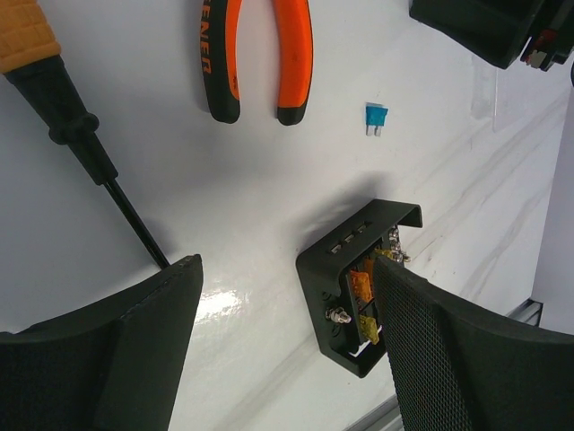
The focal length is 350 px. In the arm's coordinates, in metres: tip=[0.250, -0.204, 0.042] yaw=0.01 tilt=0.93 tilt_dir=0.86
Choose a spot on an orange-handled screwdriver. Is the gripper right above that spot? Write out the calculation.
Orange-handled screwdriver: pixel (30, 60)
Where the gripper would land: (225, 240)
Error right in the image ≈ -0.072 m
Error up in the image ≈ 0.073 m
Image right, in the arm's axes = (cos(yaw), sin(yaw)) = (cos(0.01), sin(0.01)) = (1.000, 0.010)
Image up, in the arm's axes = (-sin(yaw), cos(yaw)) = (-0.010, 1.000)
Move = error right · image right + error up · image up = -0.072 · (1.000, 0.010) + 0.073 · (-0.010, 1.000) = (-0.073, 0.072) m
New position = tip + move = (0.250, -0.204) + (-0.073, 0.072) = (0.177, -0.132) m
Length of the move = √((-0.073)² + 0.072²) = 0.103 m
Lined up (within 0.02 m)? 0.103 ≥ 0.02, so no
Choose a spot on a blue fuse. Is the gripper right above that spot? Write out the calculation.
Blue fuse: pixel (378, 112)
Where the gripper would land: (225, 240)
Error right in the image ≈ 0.121 m
Error up in the image ≈ 0.066 m
Image right, in the arm's axes = (cos(yaw), sin(yaw)) = (cos(0.01), sin(0.01)) = (1.000, 0.010)
Image up, in the arm's axes = (-sin(yaw), cos(yaw)) = (-0.010, 1.000)
Move = error right · image right + error up · image up = 0.121 · (1.000, 0.010) + 0.066 · (-0.010, 1.000) = (0.120, 0.067) m
New position = tip + move = (0.250, -0.204) + (0.120, 0.067) = (0.370, -0.137) m
Length of the move = √(0.120² + 0.067²) = 0.137 m
Lined up (within 0.02 m)? 0.137 ≥ 0.02, so no
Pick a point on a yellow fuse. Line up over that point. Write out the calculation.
Yellow fuse: pixel (369, 328)
Where the gripper would land: (225, 240)
Error right in the image ≈ 0.083 m
Error up in the image ≈ -0.068 m
Image right, in the arm's axes = (cos(yaw), sin(yaw)) = (cos(0.01), sin(0.01)) = (1.000, 0.010)
Image up, in the arm's axes = (-sin(yaw), cos(yaw)) = (-0.010, 1.000)
Move = error right · image right + error up · image up = 0.083 · (1.000, 0.010) + (-0.068) · (-0.010, 1.000) = (0.084, -0.067) m
New position = tip + move = (0.250, -0.204) + (0.084, -0.067) = (0.334, -0.271) m
Length of the move = √(0.084² + (-0.067)²) = 0.107 m
Lined up before the move (within 0.02 m)? 0.107 ≥ 0.02, so no
